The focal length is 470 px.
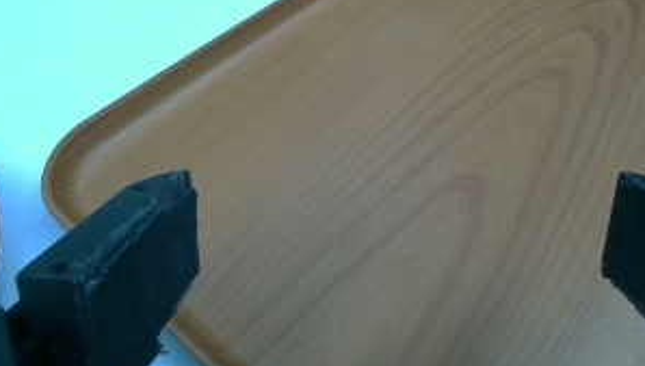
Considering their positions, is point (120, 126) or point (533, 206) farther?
point (120, 126)

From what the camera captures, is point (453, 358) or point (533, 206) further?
point (533, 206)

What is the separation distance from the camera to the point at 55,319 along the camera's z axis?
64 millimetres

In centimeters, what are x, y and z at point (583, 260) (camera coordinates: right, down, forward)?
(9.6, 2.9, 16.5)

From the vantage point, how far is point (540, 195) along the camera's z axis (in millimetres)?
183

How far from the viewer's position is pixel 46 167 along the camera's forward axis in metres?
0.194

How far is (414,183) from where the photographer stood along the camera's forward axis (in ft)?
0.625

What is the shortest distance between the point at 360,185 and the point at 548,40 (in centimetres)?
14.3

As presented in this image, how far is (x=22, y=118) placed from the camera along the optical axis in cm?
23.2

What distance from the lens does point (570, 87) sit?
220mm

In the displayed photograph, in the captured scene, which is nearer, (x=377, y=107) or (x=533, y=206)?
(x=533, y=206)

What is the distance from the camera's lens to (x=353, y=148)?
8.03 inches

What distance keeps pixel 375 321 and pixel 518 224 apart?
6.8cm

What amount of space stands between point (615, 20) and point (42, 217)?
304mm

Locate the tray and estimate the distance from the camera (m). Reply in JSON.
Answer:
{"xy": [505, 163], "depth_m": 0.194}

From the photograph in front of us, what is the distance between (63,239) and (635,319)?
169 mm

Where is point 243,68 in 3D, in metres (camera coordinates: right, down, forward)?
(-0.040, -0.059, 0.240)

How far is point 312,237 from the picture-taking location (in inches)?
7.03
